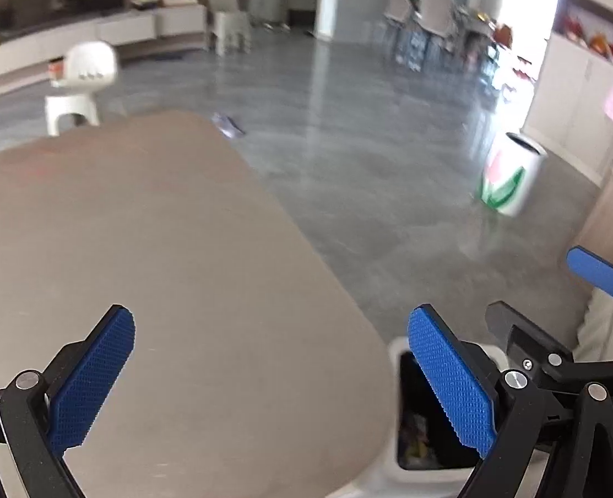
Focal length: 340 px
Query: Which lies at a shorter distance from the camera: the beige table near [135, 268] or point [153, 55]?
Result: the beige table near [135, 268]
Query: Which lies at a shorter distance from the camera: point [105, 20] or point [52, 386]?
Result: point [52, 386]
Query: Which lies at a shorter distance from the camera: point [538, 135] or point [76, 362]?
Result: point [76, 362]
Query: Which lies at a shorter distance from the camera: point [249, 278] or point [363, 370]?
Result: point [363, 370]
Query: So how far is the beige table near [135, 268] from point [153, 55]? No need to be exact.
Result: 270 cm
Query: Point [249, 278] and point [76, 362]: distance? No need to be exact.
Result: 24 cm
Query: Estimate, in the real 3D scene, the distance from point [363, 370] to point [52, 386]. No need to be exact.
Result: 23 cm
